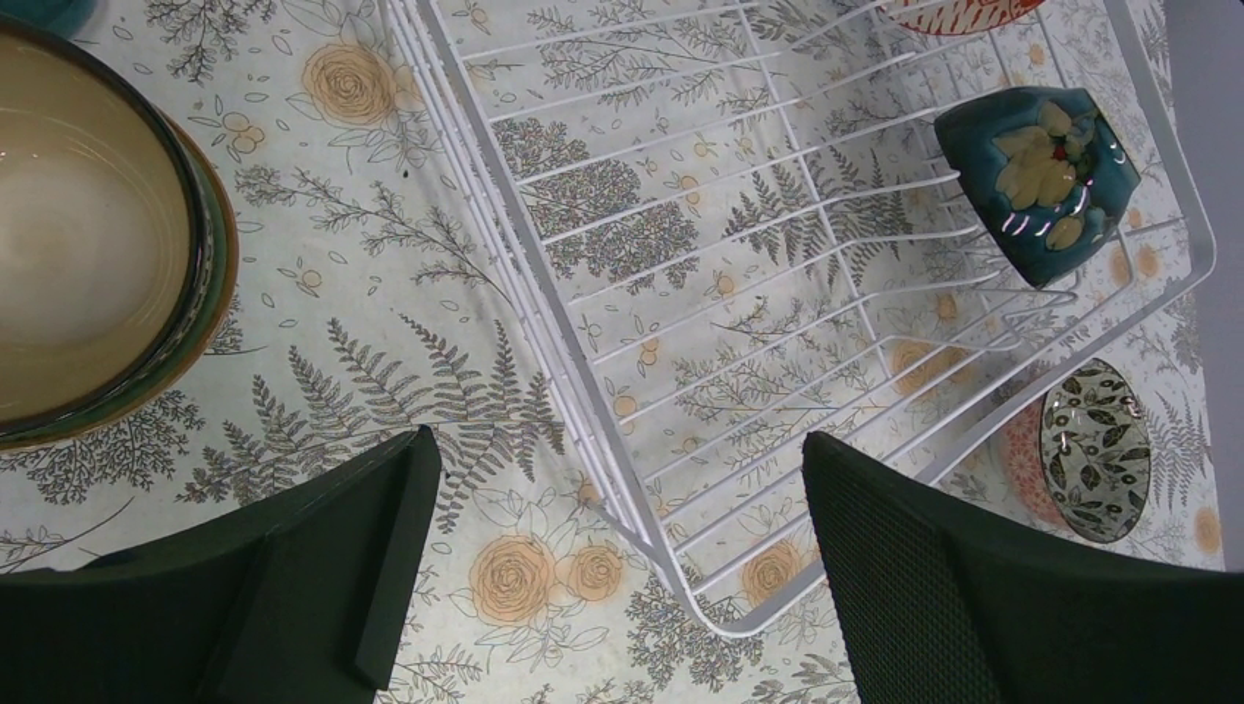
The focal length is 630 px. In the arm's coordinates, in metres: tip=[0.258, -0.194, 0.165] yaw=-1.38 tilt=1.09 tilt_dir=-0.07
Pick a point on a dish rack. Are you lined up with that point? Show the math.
Dish rack: pixel (844, 370)
Going straight down, the gripper lands at: (470, 446)
Error right in the image ≈ 0.226 m
Error up in the image ≈ 0.048 m
Image right, in the arm's axes = (cos(yaw), sin(yaw)) = (cos(-1.38), sin(-1.38)) = (0.190, -0.982)
Image up, in the arm's axes = (-sin(yaw), cos(yaw)) = (0.982, 0.190)
Move = error right × image right + error up × image up = 0.226 × (0.190, -0.982) + 0.048 × (0.982, 0.190) = (0.090, -0.213) m
Goal = tip + move = (0.258, -0.194) + (0.090, -0.213) = (0.348, -0.407) m
Length of the move = √(0.090² + (-0.213)²) = 0.231 m
Lined up (within 0.02 m)? 0.231 ≥ 0.02, so no
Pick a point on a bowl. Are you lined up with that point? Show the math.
Bowl: pixel (106, 219)
Going straight down, the gripper lands at: (470, 446)
Error right in the image ≈ -0.120 m
Error up in the image ≈ 0.059 m
Image right, in the arm's axes = (cos(yaw), sin(yaw)) = (cos(-1.38), sin(-1.38)) = (0.190, -0.982)
Image up, in the arm's axes = (-sin(yaw), cos(yaw)) = (0.982, 0.190)
Move = error right × image right + error up × image up = -0.120 × (0.190, -0.982) + 0.059 × (0.982, 0.190) = (0.035, 0.129) m
Goal = tip + move = (0.258, -0.194) + (0.035, 0.129) = (0.293, -0.065) m
Length of the move = √(0.035² + 0.129²) = 0.134 m
Lined up (within 0.02 m)? 0.134 ≥ 0.02, so no
